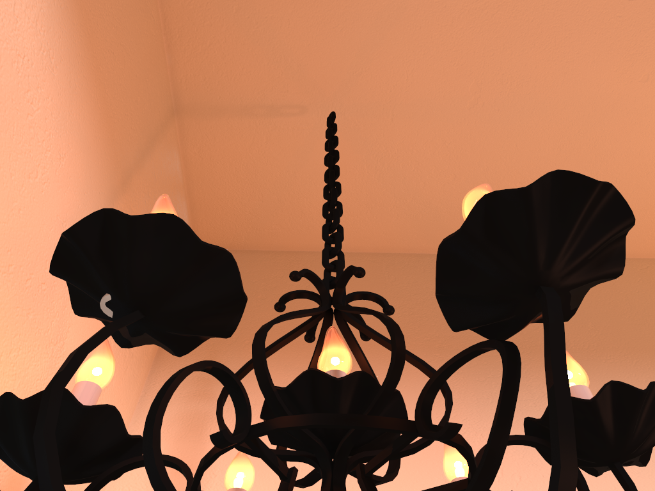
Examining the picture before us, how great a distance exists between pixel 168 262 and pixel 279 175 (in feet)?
3.41

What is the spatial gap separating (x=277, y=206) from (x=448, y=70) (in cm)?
52

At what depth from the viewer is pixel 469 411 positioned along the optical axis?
1.08 m

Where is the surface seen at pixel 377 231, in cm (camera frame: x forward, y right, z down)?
(149, 13, -10)

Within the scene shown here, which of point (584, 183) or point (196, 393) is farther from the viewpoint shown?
point (196, 393)

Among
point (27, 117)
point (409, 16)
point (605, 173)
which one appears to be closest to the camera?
point (27, 117)

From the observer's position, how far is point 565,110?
4.23ft

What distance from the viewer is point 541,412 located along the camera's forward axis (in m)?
1.08

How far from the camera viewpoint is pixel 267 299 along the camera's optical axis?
135 cm

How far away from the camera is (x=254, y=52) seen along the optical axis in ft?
3.98

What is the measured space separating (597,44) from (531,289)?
107cm

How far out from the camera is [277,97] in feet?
4.17

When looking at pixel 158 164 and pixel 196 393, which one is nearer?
pixel 196 393

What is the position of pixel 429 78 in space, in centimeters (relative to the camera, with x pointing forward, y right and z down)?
(125, 22, -42)

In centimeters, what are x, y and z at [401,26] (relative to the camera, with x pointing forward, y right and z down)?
(118, 15, -50)

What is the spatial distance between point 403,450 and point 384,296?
0.88m

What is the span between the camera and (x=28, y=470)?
48 cm

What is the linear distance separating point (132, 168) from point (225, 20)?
40 cm

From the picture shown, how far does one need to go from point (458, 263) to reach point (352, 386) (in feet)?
0.59

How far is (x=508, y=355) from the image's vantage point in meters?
0.35

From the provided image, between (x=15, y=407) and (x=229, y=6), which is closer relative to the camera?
(x=15, y=407)

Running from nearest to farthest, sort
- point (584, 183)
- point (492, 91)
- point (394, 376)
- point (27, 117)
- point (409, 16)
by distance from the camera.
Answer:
point (584, 183), point (394, 376), point (27, 117), point (409, 16), point (492, 91)

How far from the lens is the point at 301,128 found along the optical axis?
1.32 meters
